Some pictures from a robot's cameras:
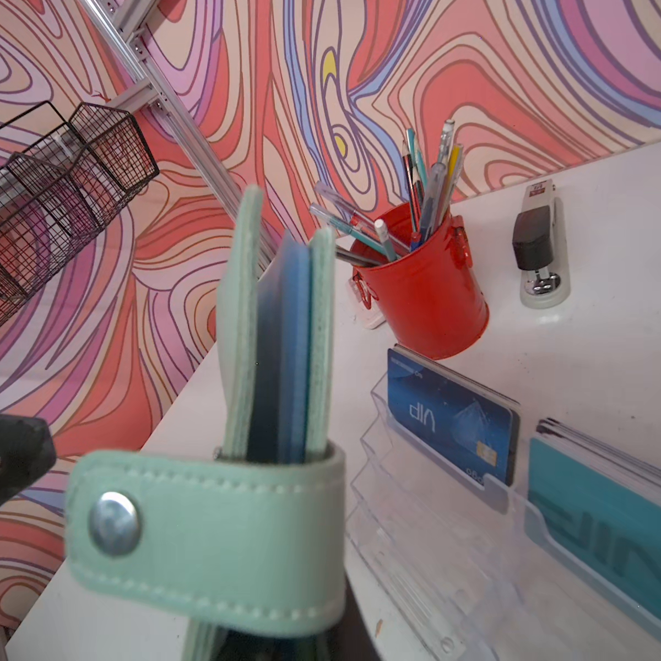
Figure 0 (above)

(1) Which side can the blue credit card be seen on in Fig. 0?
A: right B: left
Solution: A: right
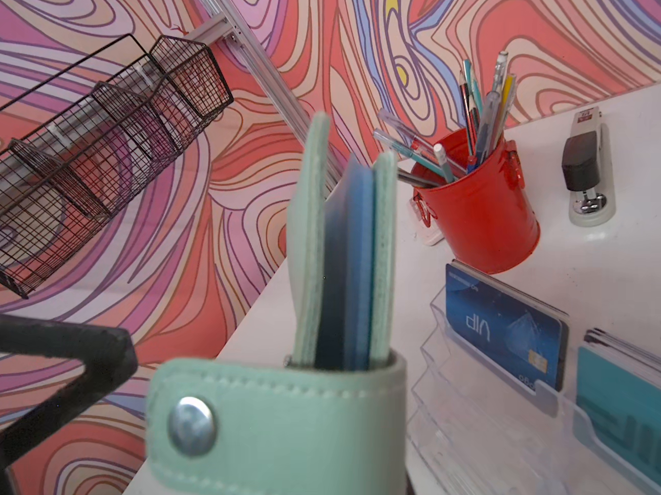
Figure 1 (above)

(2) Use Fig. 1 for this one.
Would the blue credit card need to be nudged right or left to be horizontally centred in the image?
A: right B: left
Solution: B: left
